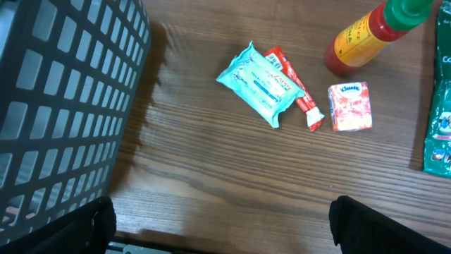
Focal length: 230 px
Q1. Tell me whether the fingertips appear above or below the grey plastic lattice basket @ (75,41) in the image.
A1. The fingertips appear below the grey plastic lattice basket @ (75,41) in the image.

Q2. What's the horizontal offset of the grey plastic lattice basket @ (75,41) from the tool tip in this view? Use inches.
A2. For the grey plastic lattice basket @ (75,41): 5.0 inches to the left.

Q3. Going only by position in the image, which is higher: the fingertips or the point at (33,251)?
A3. In the image, the fingertips appear higher than the point at (33,251).

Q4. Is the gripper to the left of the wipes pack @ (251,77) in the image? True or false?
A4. true

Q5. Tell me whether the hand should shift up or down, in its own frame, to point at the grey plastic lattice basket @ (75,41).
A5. In the end effector's frame, pointing straight at the grey plastic lattice basket @ (75,41) requires the gripper to move up.

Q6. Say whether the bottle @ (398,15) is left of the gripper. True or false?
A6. false

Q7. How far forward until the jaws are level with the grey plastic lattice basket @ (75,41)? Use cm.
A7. The grey plastic lattice basket @ (75,41): 13.2 centimeters.

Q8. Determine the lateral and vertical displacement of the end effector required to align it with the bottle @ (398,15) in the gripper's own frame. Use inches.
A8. To line the gripper up with the bottle @ (398,15) in its own frame, it should move 7.0 inches to the right and 2.9 inches up.

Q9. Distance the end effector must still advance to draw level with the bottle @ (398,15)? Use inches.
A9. It's 7.5 inches.

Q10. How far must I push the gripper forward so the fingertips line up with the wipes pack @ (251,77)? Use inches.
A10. Roughly 11.3 inches ahead of the tips.

